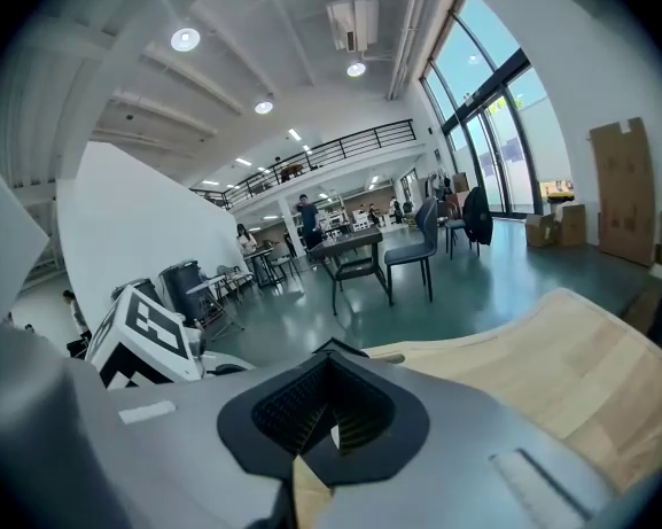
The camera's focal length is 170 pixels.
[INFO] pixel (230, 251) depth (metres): 4.0
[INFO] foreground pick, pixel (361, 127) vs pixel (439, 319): pixel (439, 319)
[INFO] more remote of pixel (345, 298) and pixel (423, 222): pixel (345, 298)
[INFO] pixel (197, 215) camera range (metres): 3.2
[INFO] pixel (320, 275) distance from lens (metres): 3.0
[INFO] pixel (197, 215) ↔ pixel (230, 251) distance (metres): 1.2
